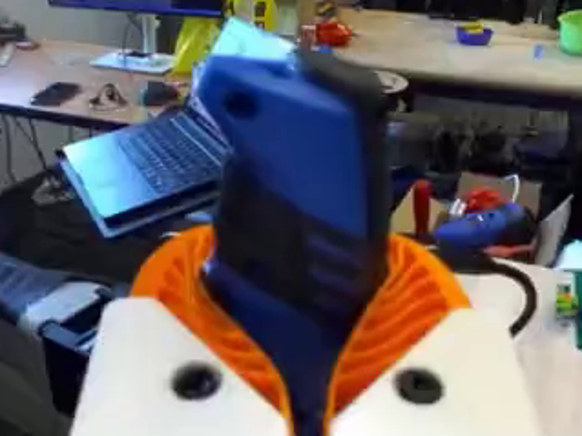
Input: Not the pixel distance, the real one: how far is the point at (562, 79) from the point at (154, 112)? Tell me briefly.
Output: That's roughly 1.21 meters.
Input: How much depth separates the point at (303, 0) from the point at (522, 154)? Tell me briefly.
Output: 0.36 meters.
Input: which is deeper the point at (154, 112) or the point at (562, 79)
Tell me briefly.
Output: I'd go with the point at (562, 79).
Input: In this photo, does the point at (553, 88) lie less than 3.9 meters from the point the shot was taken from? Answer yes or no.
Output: yes
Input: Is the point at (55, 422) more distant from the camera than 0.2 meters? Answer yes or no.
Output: yes
